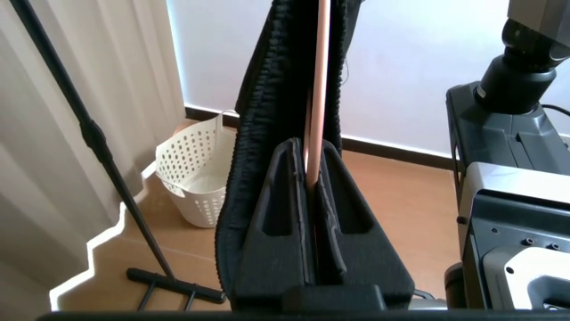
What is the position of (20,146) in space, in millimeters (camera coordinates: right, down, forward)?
(-710, -38, 775)

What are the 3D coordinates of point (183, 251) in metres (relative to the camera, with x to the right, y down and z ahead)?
(-0.417, 0.388, 1.231)

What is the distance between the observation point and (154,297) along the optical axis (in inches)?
42.89

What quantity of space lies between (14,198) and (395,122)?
1.59 meters

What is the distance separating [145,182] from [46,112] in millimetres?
699

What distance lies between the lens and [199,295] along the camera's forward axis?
1.08m

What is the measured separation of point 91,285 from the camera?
1118 mm

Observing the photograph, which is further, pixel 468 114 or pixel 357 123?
pixel 357 123

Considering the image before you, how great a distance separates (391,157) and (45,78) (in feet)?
5.25

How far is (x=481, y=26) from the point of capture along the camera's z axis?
45.16 inches

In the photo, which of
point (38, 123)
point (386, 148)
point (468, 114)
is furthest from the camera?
point (386, 148)

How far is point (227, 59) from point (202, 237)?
900 millimetres

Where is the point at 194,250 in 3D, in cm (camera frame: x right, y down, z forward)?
(-37.3, 38.5, 123.6)

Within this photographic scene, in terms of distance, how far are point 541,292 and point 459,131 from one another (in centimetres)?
24.5

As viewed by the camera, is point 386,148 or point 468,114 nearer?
point 468,114

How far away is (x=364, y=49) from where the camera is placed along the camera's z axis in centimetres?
132.3

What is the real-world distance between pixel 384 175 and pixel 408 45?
2.226 feet

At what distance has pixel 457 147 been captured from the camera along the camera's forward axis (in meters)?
0.45

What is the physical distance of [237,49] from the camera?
1442 millimetres

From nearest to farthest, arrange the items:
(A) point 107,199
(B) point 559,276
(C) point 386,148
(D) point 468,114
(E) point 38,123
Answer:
(B) point 559,276
(D) point 468,114
(E) point 38,123
(A) point 107,199
(C) point 386,148

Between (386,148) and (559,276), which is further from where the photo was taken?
(386,148)

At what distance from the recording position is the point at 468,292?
347 millimetres

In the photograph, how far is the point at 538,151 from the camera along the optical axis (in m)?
0.41
